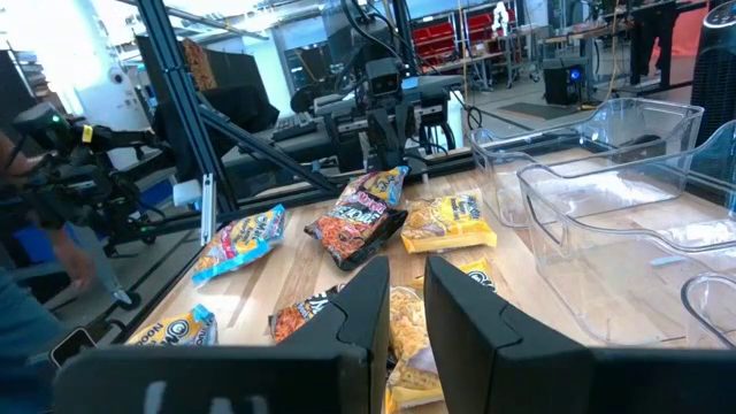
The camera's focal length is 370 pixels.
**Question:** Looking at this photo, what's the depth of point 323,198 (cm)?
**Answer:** 80.7 cm.

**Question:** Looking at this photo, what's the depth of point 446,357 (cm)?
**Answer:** 8.1 cm.

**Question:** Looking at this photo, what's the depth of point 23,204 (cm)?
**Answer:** 63.1 cm.

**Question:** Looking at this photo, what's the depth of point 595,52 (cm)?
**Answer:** 418.7 cm.

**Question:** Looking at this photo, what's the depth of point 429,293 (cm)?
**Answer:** 9.4 cm.

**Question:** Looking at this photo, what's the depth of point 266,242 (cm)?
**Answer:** 57.5 cm.

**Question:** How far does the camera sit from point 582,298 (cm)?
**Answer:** 32.9 cm.

